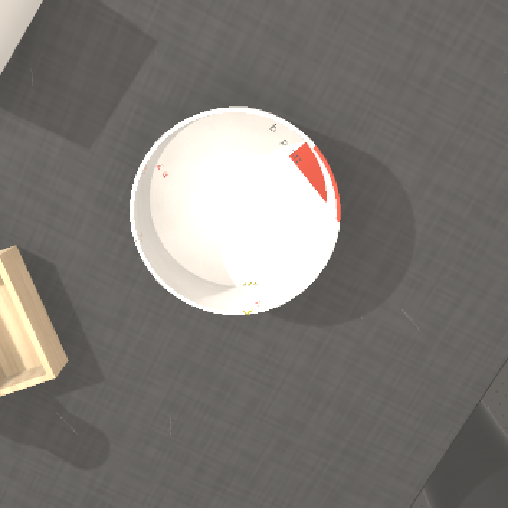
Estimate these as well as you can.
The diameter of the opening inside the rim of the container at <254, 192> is 10.4 cm.
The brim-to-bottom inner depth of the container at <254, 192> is 4.3 cm.
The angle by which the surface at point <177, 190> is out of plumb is 90°.
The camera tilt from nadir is 14°.
